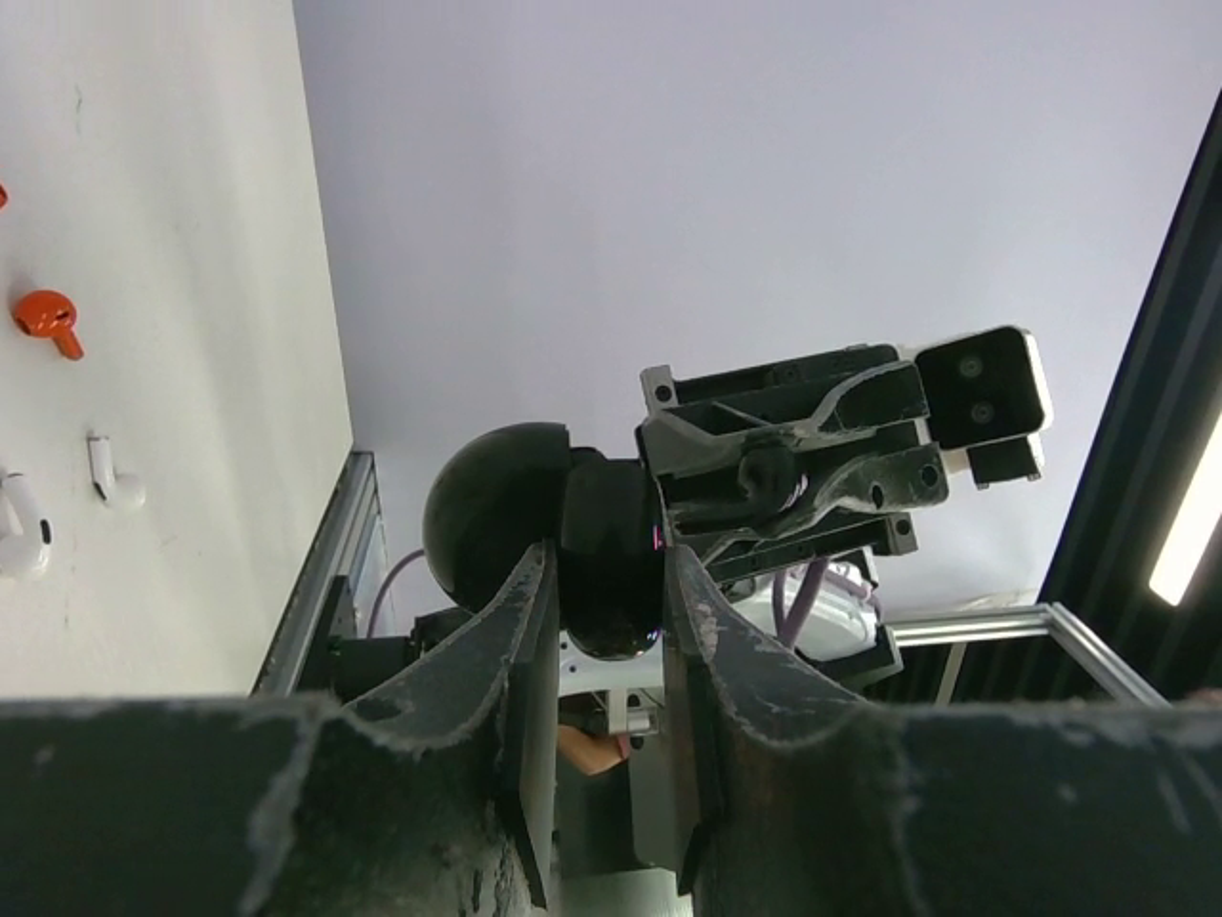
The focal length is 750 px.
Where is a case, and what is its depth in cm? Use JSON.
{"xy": [613, 547], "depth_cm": 13.1}
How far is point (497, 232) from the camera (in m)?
0.73
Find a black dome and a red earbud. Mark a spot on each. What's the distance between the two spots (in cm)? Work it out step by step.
Black dome: at (491, 514), depth ≈ 14.2 cm
Red earbud: at (48, 316), depth ≈ 23.8 cm
Offset across the image ≈ 17.1 cm
Depth offset = 23.8 − 14.2 = 9.6 cm
Distance = √(offset across the image² + depth offset²) = √(17.1² + 9.6²) = 19.6 cm
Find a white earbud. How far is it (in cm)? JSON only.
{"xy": [109, 467], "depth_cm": 27.8}
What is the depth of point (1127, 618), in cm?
233.6
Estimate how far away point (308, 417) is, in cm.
58.2
